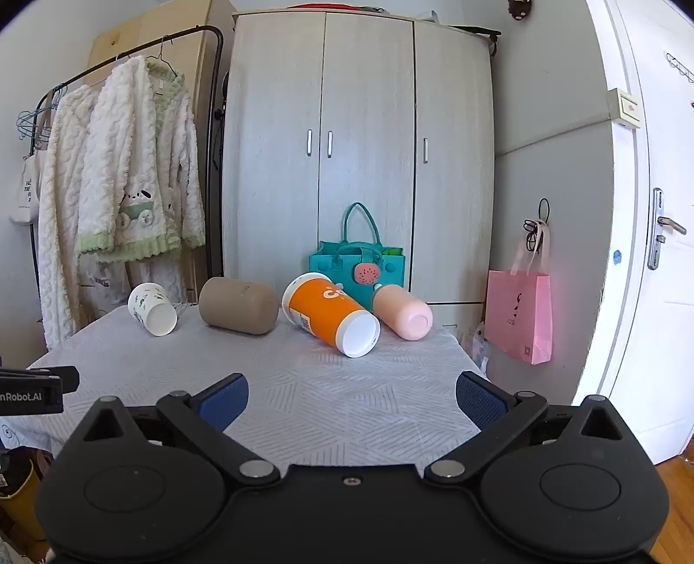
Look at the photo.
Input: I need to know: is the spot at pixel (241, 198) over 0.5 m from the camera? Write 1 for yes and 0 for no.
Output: 1
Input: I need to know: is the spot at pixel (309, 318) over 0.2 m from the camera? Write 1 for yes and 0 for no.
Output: 1
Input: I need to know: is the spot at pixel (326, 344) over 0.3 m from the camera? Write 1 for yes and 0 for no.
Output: 1
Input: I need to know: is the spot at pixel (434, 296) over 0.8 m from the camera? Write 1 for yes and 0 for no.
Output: 1
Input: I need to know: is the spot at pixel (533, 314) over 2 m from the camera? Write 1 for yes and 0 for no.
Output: 0
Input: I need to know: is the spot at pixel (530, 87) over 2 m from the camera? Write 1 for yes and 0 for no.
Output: 0
